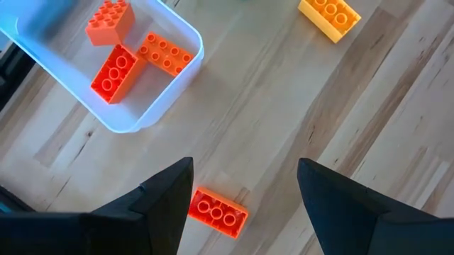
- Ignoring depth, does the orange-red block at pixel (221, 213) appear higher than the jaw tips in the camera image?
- No.
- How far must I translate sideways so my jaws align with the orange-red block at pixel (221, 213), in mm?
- Left by 18 mm.
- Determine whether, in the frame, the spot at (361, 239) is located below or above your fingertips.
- Below.
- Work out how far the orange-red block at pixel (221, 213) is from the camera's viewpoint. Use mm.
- 255 mm.
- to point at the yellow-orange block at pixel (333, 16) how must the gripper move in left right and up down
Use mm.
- Right by 111 mm / up by 89 mm.
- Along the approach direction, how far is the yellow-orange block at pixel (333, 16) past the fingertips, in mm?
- 196 mm.
